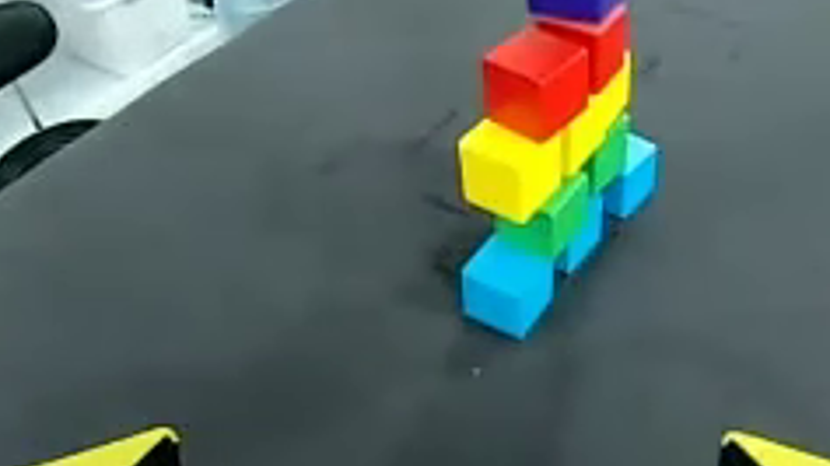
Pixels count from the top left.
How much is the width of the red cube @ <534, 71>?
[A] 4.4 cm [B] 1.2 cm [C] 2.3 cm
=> [A]
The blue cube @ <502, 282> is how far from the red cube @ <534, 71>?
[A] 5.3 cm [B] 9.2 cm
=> [B]
